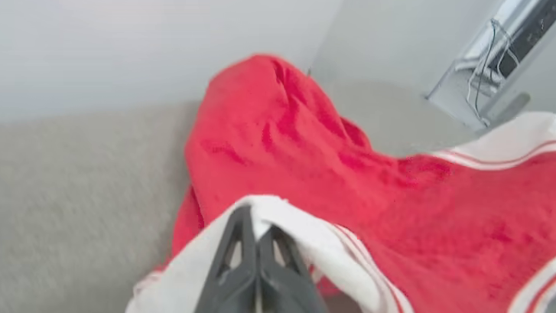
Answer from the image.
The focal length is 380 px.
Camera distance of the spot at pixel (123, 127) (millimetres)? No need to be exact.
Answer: 325
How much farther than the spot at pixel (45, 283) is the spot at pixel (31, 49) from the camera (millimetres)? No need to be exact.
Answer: 138
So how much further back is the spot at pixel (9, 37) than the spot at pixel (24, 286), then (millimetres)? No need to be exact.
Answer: 124
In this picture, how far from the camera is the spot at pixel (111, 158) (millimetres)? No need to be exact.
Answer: 292
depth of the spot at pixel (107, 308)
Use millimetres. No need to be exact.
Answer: 207
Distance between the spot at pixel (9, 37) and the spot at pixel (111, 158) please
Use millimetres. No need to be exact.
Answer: 159
